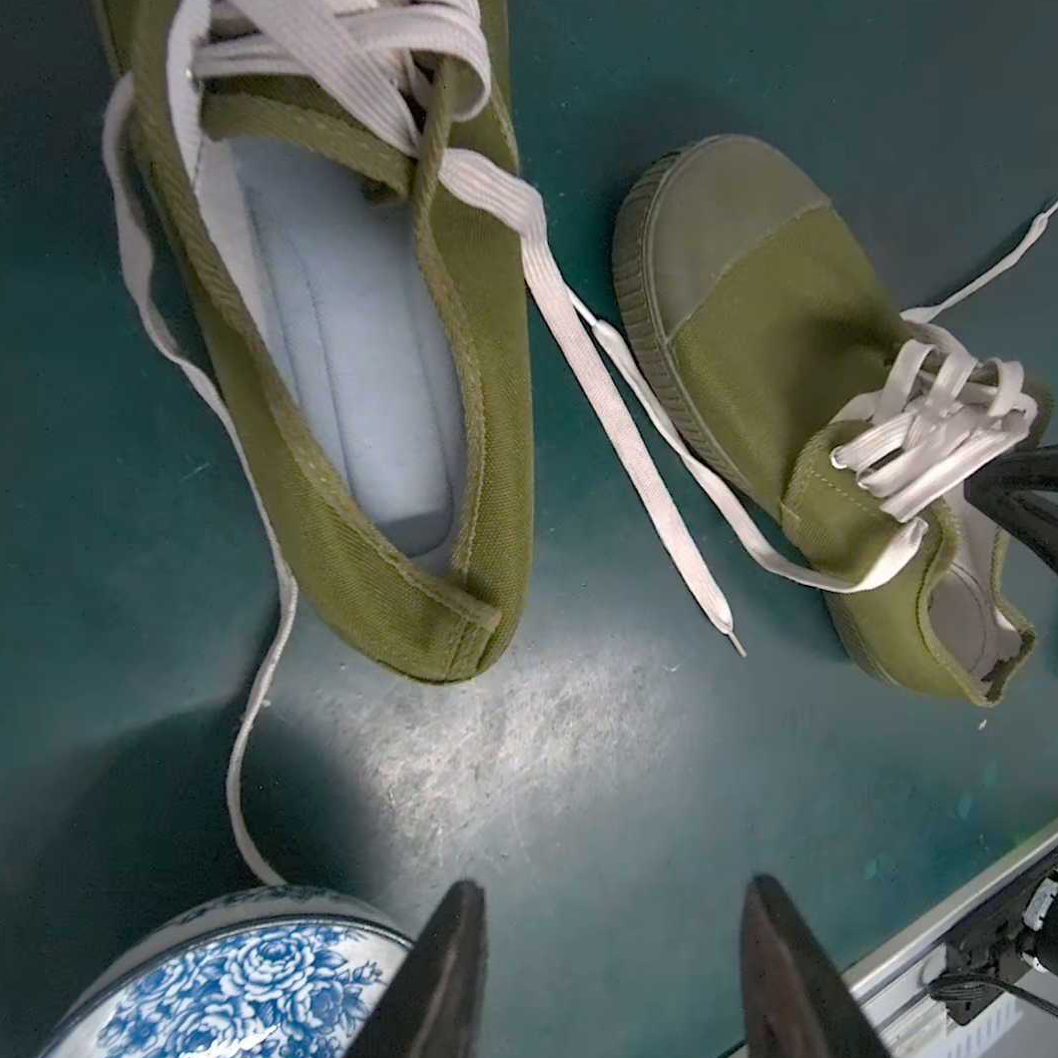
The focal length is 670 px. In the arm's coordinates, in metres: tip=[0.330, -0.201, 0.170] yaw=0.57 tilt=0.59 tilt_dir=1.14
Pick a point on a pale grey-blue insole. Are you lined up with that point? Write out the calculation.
Pale grey-blue insole: pixel (356, 332)
Spot straight below the gripper: (425, 691)
Offset right in the image ≈ -0.007 m
Offset up in the image ≈ 0.093 m
Image right, in the arm's axes = (cos(yaw), sin(yaw)) = (cos(0.57), sin(0.57)) = (0.842, 0.540)
Image up, in the arm's axes = (-sin(yaw), cos(yaw)) = (-0.540, 0.842)
Move = offset right * image right + offset up * image up = -0.007 * (0.842, 0.540) + 0.093 * (-0.540, 0.842) = (-0.056, 0.075) m
New position = tip + move = (0.330, -0.201) + (-0.056, 0.075) = (0.274, -0.126) m
Length of the move = sqrt((-0.056)^2 + 0.075^2) = 0.094 m
Lined up (within 0.02 m)? 0.094 >= 0.02, so no
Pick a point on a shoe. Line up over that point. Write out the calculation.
Shoe: pixel (815, 395)
Spot straight below the gripper: (425, 691)
Offset right in the image ≈ 0.149 m
Offset up in the image ≈ 0.078 m
Image right, in the arm's axes = (cos(yaw), sin(yaw)) = (cos(0.57), sin(0.57)) = (0.842, 0.540)
Image up, in the arm's axes = (-sin(yaw), cos(yaw)) = (-0.540, 0.842)
Move = offset right * image right + offset up * image up = 0.149 * (0.842, 0.540) + 0.078 * (-0.540, 0.842) = (0.083, 0.146) m
New position = tip + move = (0.330, -0.201) + (0.083, 0.146) = (0.413, -0.055) m
Length of the move = sqrt(0.083^2 + 0.146^2) = 0.168 m
Already lined up (within 0.02 m)? 0.168 >= 0.02, so no
